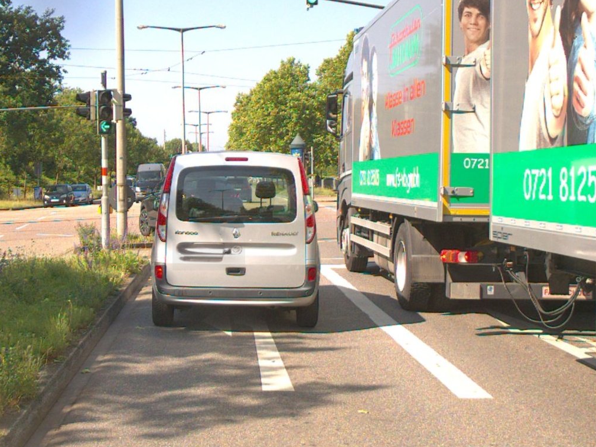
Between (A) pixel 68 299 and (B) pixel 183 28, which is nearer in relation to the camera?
(A) pixel 68 299

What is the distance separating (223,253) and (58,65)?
2625 inches

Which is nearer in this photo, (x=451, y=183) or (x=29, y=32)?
(x=451, y=183)

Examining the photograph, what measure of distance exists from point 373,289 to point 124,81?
9736 mm

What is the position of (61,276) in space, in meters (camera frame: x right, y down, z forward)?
(-3.03, 0.65, 12.09)

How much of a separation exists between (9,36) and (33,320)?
2724 inches

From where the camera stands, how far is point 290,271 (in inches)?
367

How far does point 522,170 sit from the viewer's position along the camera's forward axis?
23.8 feet

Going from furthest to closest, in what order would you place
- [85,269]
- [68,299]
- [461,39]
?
1. [85,269]
2. [68,299]
3. [461,39]

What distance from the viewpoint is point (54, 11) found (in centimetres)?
6975

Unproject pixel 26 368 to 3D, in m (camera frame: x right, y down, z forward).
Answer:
(-1.74, 0.88, 6.04)

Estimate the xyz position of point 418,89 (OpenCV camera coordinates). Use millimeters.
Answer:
(1189, -1267, 9506)

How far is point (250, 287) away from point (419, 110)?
2335 mm

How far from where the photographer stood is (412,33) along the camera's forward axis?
11243 mm

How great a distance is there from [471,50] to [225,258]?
121 inches

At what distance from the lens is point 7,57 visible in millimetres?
68947

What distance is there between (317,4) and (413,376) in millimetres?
14928

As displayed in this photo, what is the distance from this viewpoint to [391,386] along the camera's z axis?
731 cm

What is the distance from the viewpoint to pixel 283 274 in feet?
30.5

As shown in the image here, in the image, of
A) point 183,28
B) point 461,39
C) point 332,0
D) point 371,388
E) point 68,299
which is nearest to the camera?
point 371,388

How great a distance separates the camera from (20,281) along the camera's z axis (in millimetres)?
10626

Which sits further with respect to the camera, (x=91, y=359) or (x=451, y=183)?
(x=451, y=183)

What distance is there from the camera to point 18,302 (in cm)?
962
